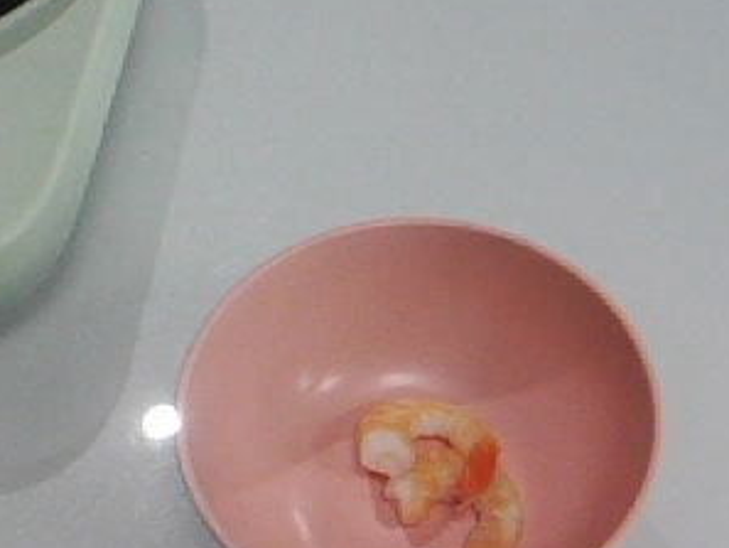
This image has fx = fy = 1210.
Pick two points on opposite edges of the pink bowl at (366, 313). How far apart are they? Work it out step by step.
Real span ≈ 13.1 cm
Edges: (182, 426), (659, 426)
Span in the image = 659 − 182 = 477 px
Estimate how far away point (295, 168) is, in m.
0.46
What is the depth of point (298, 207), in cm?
45.2
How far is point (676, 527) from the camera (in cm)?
38.1
